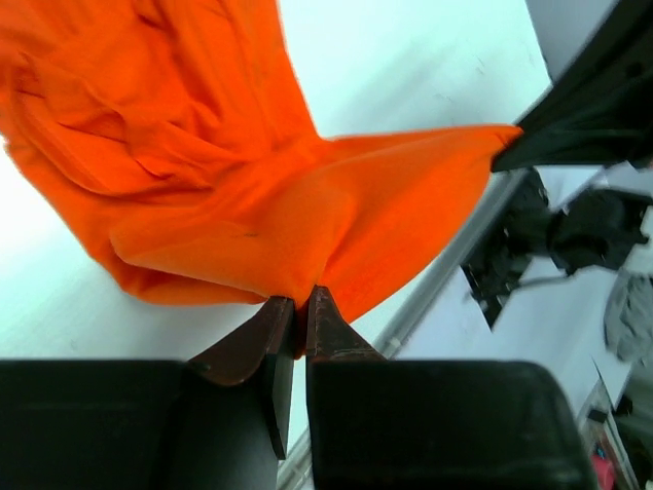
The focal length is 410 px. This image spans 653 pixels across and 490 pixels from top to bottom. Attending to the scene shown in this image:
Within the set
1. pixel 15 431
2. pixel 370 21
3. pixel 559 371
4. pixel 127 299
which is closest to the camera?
pixel 15 431

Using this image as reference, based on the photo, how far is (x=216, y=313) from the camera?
0.313m

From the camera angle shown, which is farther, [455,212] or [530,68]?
[530,68]

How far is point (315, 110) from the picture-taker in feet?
1.163

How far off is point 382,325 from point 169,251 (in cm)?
26.3

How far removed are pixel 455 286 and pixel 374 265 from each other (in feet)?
1.096

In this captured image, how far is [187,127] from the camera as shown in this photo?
0.278 metres

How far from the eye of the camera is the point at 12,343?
23.8cm

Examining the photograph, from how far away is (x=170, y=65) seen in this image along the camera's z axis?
0.909ft

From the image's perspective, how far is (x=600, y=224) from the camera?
0.427 meters

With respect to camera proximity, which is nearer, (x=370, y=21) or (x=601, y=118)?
(x=601, y=118)

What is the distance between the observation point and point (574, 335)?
690mm

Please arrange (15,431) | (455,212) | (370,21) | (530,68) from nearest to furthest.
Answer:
(15,431)
(455,212)
(370,21)
(530,68)

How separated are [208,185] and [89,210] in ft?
0.247

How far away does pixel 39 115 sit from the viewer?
0.234m

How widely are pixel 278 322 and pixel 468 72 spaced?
0.469 metres

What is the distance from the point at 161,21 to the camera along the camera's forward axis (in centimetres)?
26.8

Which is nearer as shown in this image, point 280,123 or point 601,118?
point 601,118

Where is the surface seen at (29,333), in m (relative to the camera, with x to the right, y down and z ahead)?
(-0.184, 0.055, 0.242)

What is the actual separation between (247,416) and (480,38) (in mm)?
547

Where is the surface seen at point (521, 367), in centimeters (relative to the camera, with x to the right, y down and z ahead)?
(1.7, 1.1, 3.6)

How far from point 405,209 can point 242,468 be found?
14.5 centimetres

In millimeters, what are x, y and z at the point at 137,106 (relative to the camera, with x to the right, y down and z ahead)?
(-124, -91, 261)
